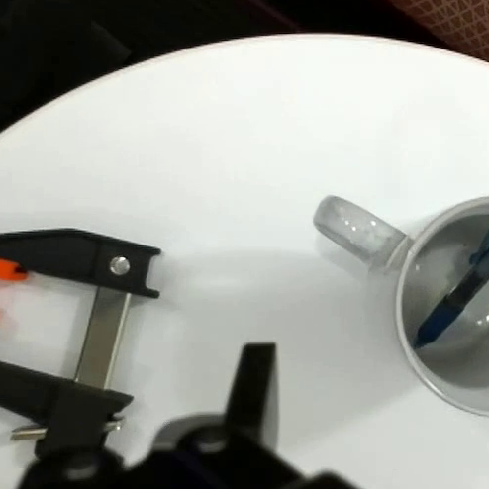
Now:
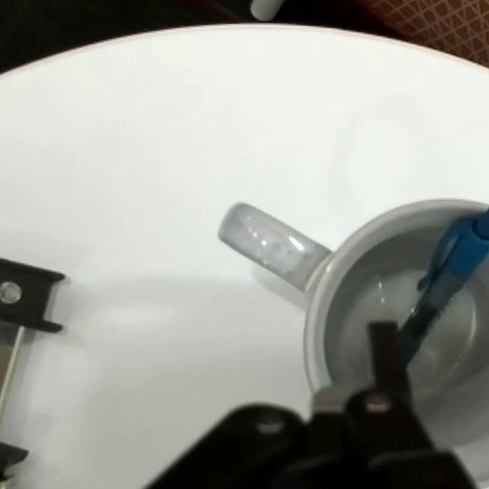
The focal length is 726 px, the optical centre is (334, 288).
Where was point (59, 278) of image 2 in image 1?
[156, 253]
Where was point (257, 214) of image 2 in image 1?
[349, 205]
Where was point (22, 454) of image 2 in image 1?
[129, 399]
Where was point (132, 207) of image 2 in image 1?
[214, 192]
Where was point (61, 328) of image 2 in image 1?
[159, 294]
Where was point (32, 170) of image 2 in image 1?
[129, 161]
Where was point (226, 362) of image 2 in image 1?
[295, 321]
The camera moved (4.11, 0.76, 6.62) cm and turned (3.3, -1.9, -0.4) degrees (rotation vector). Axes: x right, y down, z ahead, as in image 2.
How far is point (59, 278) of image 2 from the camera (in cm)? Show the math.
Same point in image 1: (156, 253)
Lens distortion: small
With the camera's turn undone = (156, 253) rotated by (-3.3, 1.9, 0.4) degrees = (182, 294)
Disparity in x = 182 - 59 = 123 px
Pixels from centre = 182 - 334 = -152 px
Depth = (focal length · move right - pixels from centre · move ahead) / disparity = (726 · 4.11 - (-152) · 6.62) / 123 = (2983.86 - (-1006.24)) / 123 = 3990.1 / 123 = 32.4 cm
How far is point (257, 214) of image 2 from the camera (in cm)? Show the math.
Same point in image 1: (349, 205)
Lens distortion: small
With the camera's turn undone = (349, 205) rotated by (-3.3, 1.9, 0.4) degrees = (373, 247)
Disparity in x = 373 - 257 = 116 px
Pixels from centre = 373 - 334 = 39 px
Depth = (focal length · move right - pixels from centre · move ahead) / disparity = (726 · 4.11 - 39 · 6.62) / 116 = (2983.86 - 258.18) / 116 = 2725.68 / 116 = 23.5 cm
